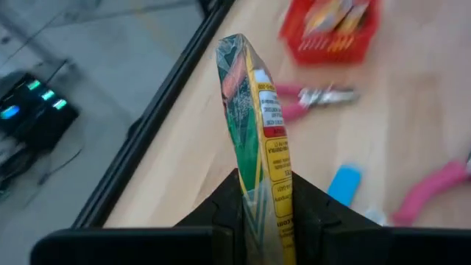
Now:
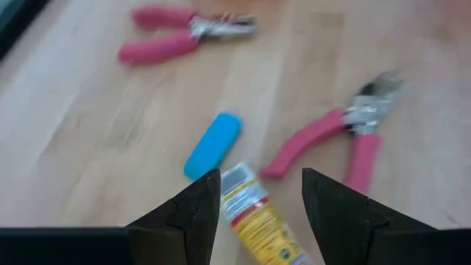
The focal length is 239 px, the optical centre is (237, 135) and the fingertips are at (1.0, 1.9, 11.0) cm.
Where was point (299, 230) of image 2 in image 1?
out of view
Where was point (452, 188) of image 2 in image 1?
out of view
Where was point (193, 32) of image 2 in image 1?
[304, 101]
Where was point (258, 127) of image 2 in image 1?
[376, 178]
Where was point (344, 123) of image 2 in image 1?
[468, 173]
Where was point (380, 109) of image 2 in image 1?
out of view
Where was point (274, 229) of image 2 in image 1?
out of view
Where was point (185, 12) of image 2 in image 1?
[295, 86]
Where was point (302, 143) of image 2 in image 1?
[428, 190]
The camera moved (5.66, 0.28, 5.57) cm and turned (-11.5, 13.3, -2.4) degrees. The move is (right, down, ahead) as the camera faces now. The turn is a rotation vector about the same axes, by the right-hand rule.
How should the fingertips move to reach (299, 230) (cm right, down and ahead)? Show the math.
In image 1: out of view, so can't triangulate
Depth by eye ≈ 15.7 cm
Right of the camera = (x - centre x) · depth / focal length = (299 - 237) · 15.7 / 239 = 4.1 cm
Down from the camera = (y - centre y) · depth / focal length = (230 - 135) · 15.7 / 239 = 6.2 cm
From the fingertips = (right, down, depth) - fingertips = (4.1, 6.2, 15.7) - (1.0, 1.9, 11.0) = (3.1, 4.3, 4.7) cm
Between the fingers? no
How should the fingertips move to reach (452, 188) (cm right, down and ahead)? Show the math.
In image 1: out of view, so can't triangulate
Depth by eye ≈ 15.7 cm
Right of the camera ≈ 14.3 cm
Down from the camera ≈ 3.5 cm
From the fingertips = (right, down, depth) - fingertips = (14.3, 3.5, 15.7) - (1.0, 1.9, 11.0) = (13.3, 1.6, 4.7) cm
Between the fingers? no
